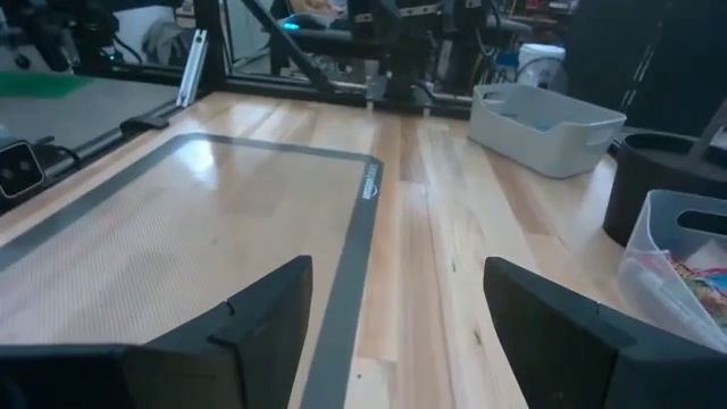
Only counting the approach direction, the white bin @ column 657, row 293 is forward of the fingertip plane by 15 centimeters.
For the arm to point straight at the white bin @ column 657, row 293, its up/down shift in the gripper's own frame is 11 centimeters down.
Measured sideways from the fingers, the position of the white bin @ column 657, row 293 is 22 centimeters right.
